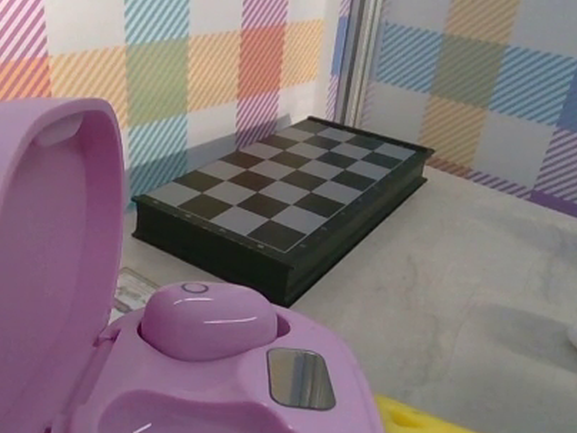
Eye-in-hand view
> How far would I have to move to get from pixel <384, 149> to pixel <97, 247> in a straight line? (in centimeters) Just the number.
65.2
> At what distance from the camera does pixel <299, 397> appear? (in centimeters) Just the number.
7.1
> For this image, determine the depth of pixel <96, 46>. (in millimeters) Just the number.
526
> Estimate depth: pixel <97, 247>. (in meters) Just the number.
0.093
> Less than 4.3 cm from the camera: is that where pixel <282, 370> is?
No
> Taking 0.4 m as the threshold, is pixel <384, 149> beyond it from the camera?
Yes
